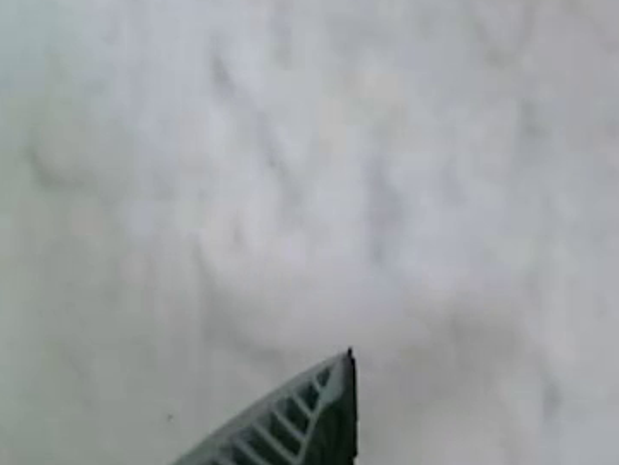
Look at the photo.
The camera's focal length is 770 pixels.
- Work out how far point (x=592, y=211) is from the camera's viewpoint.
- It's 0.155 meters away.
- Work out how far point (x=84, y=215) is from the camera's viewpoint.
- It's 0.190 meters away.
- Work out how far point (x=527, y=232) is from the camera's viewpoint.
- It's 0.158 meters away.
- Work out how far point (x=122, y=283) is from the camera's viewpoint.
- It's 0.185 meters away.
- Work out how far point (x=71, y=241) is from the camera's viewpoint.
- It's 0.190 meters away.
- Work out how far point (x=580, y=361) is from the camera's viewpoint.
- It's 0.152 meters away.
